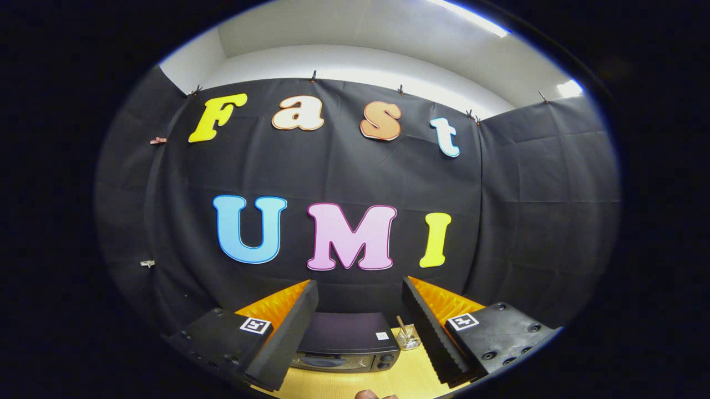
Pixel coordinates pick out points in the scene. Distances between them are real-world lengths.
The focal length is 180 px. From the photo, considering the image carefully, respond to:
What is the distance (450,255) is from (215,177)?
4.004 feet

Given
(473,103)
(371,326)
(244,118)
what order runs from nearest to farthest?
(371,326) < (244,118) < (473,103)

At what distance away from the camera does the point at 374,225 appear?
2.402 ft

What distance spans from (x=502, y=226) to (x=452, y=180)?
431mm

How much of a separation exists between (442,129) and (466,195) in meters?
0.439

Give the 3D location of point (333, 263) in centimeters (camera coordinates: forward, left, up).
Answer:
(68.7, 10.8, -28.9)

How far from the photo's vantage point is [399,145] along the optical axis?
0.787 m

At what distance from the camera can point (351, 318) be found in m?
0.488

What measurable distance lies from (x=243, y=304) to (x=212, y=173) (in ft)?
2.410

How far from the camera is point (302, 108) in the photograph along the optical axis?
0.698 meters

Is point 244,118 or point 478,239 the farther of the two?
point 478,239

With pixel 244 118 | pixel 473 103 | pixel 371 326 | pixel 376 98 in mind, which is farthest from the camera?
pixel 473 103

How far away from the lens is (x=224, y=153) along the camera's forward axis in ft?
2.006

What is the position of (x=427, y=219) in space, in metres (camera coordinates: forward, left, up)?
(0.785, -0.311, -0.094)

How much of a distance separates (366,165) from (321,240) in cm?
40.0

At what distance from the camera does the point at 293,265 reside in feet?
2.147

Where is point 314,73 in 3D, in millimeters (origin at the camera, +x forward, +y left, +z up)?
(714, 254, 828)

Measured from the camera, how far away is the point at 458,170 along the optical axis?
85.3 centimetres

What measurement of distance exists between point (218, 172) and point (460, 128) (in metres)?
1.347

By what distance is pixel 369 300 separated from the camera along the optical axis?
70.1 cm

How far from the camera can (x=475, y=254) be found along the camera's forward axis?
83.5 centimetres

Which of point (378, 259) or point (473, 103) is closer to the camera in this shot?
point (378, 259)
